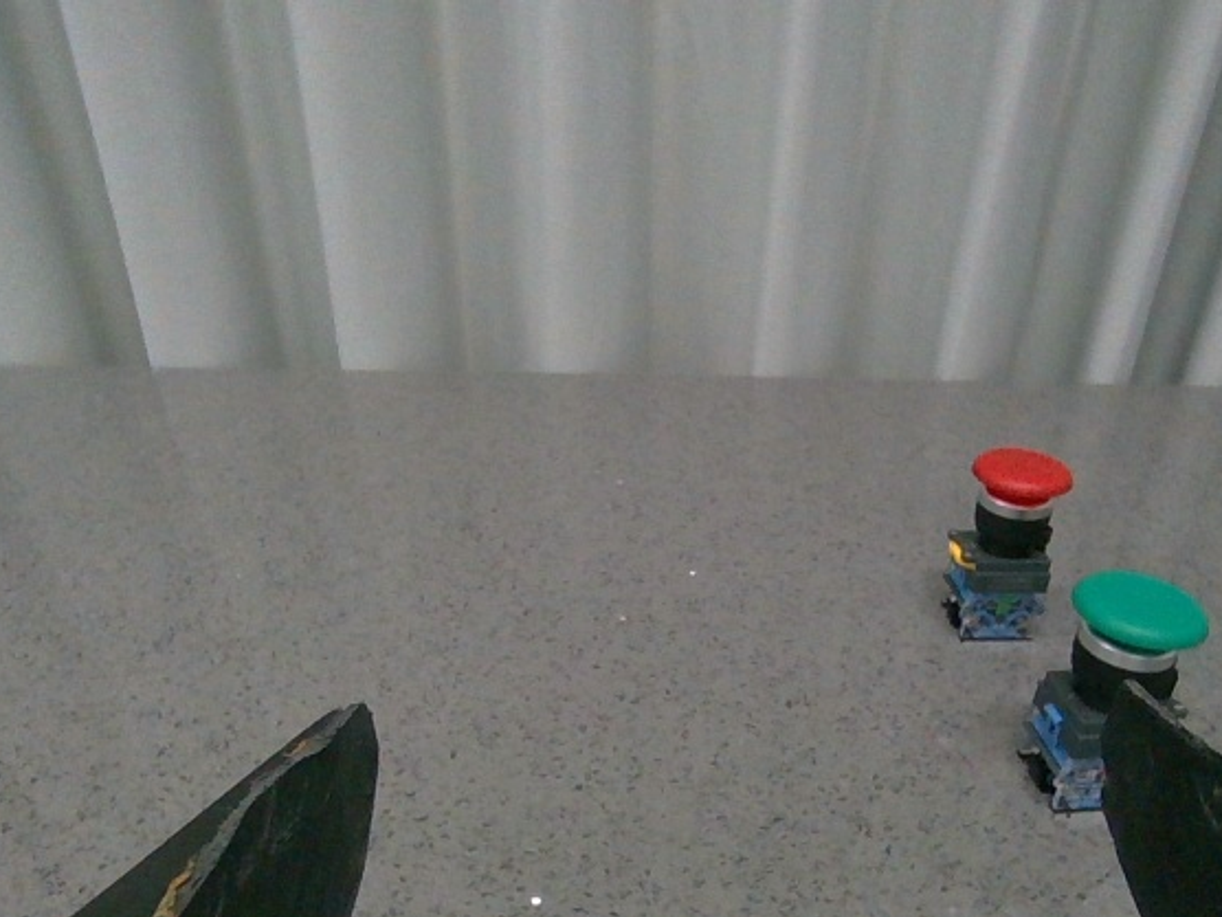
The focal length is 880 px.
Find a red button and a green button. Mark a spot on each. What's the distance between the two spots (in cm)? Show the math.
Red button: pixel (1018, 473), depth ≈ 34.2 cm
Green button: pixel (1135, 610), depth ≈ 26.8 cm
Difference across the image ≈ 4.8 cm
Depth difference = 34.2 - 26.8 = 7.4 cm
Total distance = sqrt(difference across the image^2 + depth difference^2) = sqrt(4.8^2 + 7.4^2) = 8.8 cm
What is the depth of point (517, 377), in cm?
67.7
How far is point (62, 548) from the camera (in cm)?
43.7
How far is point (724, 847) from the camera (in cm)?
27.6
